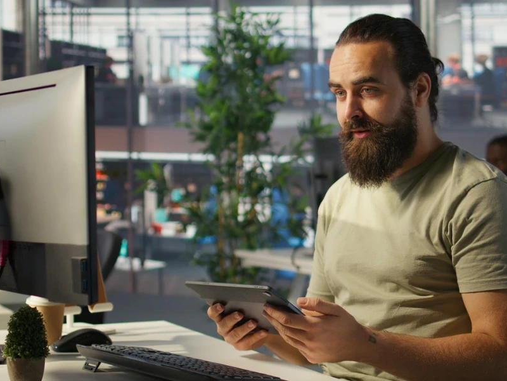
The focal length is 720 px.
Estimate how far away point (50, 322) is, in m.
1.811
